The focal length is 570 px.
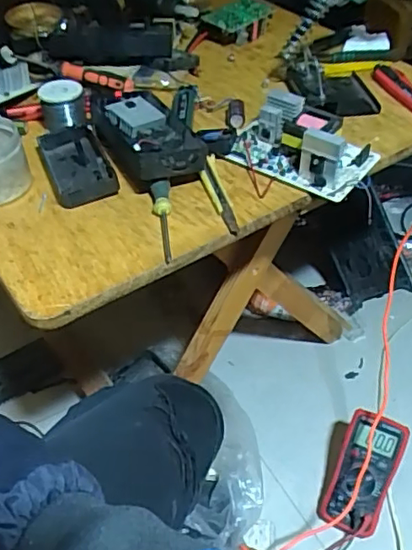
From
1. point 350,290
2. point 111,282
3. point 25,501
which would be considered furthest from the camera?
point 350,290

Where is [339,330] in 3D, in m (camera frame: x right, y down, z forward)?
(0.264, 0.109, 1.118)

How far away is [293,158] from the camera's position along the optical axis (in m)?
0.644

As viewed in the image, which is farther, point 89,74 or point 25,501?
point 89,74

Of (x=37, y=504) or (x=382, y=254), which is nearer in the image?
(x=37, y=504)

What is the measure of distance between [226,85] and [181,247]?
334mm

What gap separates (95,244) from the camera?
565 mm

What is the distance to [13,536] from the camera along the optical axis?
247mm

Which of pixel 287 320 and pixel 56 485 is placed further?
pixel 287 320

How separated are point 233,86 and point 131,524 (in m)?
0.660

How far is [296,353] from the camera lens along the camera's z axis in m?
1.158

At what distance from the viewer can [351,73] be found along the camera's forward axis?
81.0 cm

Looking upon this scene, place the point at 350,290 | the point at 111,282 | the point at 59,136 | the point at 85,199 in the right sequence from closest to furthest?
the point at 111,282 → the point at 85,199 → the point at 59,136 → the point at 350,290

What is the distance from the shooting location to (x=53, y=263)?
1.805 ft

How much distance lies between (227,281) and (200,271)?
0.403 m

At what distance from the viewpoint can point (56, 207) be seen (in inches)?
23.91

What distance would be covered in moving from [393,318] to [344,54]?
0.585 metres

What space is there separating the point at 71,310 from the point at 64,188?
0.585 feet

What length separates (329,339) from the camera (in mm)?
1144

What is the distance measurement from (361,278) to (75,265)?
0.779 m

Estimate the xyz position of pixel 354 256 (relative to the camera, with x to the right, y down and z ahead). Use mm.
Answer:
(309, -39, 1179)

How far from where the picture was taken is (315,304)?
1.030 m

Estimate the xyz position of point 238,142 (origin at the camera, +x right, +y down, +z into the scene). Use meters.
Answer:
(0.039, -0.156, 0.675)
